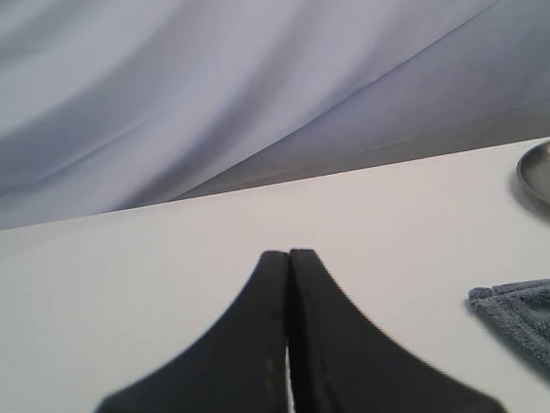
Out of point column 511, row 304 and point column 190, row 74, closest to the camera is point column 511, row 304.
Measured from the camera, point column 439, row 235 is 413 mm away.
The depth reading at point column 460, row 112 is 713 mm.
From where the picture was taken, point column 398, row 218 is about 456 mm away.
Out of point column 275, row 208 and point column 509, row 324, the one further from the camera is point column 275, row 208.
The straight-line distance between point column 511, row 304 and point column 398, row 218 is 165 mm.
